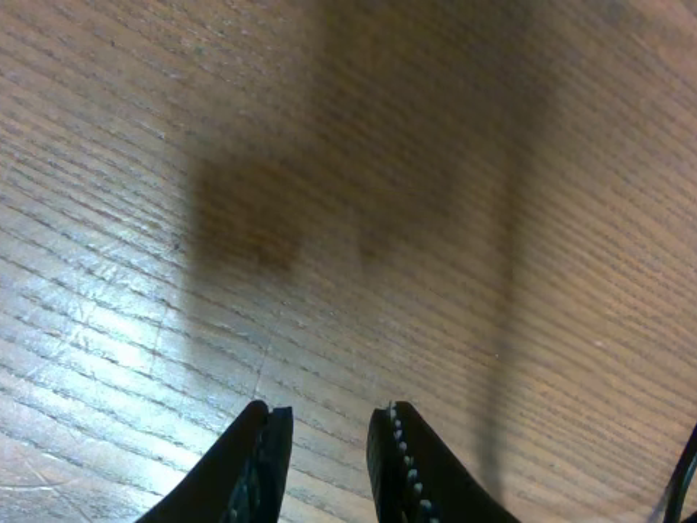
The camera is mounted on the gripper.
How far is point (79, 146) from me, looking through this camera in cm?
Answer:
Roughly 11.2 centimetres.
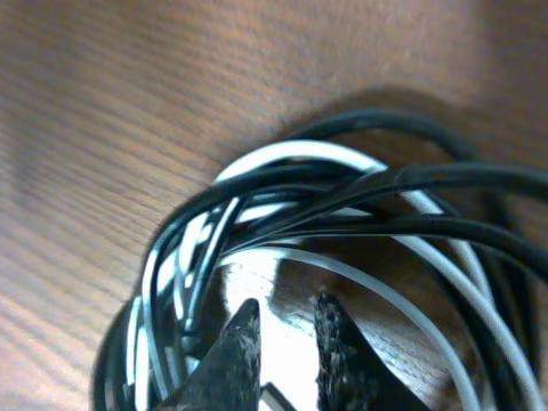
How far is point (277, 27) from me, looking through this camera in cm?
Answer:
Roughly 9.5 centimetres.
